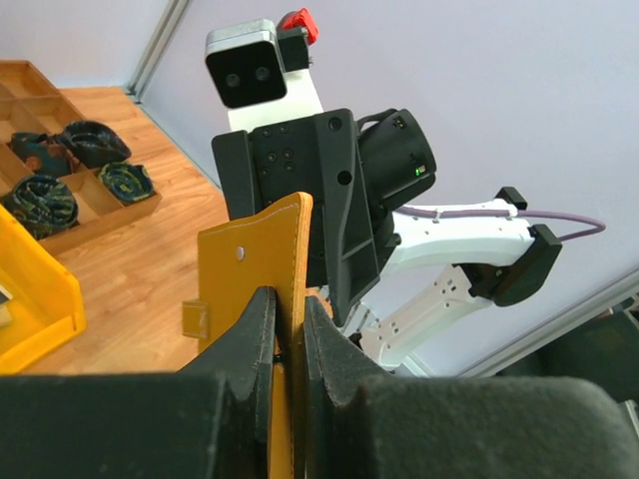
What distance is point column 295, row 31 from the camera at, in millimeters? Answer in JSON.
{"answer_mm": 241}
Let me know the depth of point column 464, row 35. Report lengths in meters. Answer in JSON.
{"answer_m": 0.771}
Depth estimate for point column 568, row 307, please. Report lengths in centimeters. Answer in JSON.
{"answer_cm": 86.0}
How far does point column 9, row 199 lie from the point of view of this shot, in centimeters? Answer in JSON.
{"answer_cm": 51.1}
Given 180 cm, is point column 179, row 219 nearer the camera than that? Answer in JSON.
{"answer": true}
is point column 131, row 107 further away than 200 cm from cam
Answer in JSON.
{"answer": false}
